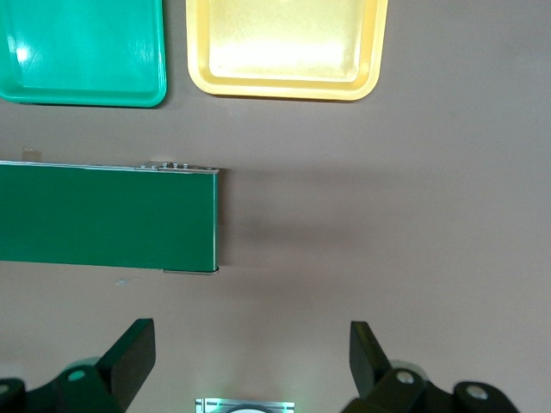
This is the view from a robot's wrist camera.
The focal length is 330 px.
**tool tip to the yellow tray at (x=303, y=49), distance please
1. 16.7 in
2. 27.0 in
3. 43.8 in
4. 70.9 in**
1. 16.7 in

